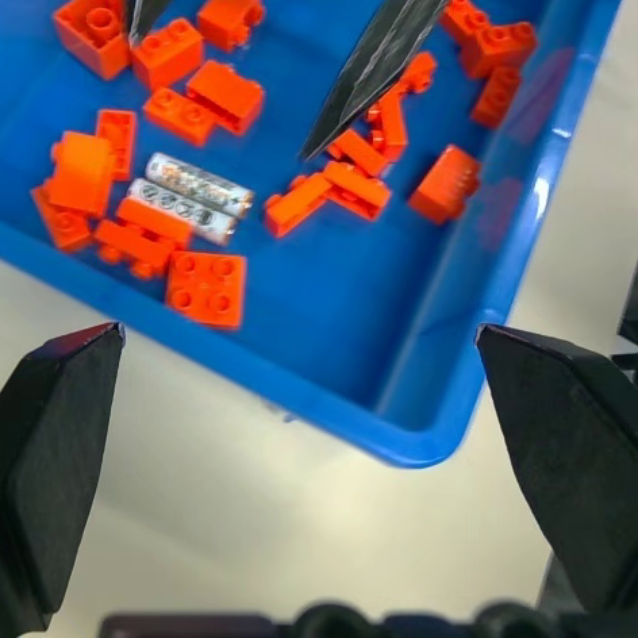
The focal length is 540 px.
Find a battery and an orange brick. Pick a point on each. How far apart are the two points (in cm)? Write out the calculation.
Battery: pixel (180, 177), depth ≈ 22.6 cm
Orange brick: pixel (207, 280), depth ≈ 21.5 cm
Difference across the image ≈ 4.6 cm
Depth difference = 22.6 - 21.5 = 1.1 cm
Straight-line distance = √(difference across the image² + depth difference²) = √(4.6² + 1.1²) = 4.7 cm
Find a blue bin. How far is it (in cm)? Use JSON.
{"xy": [362, 314], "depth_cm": 22.7}
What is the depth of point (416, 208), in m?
0.241
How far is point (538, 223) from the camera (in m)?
0.182
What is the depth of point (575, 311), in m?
0.239
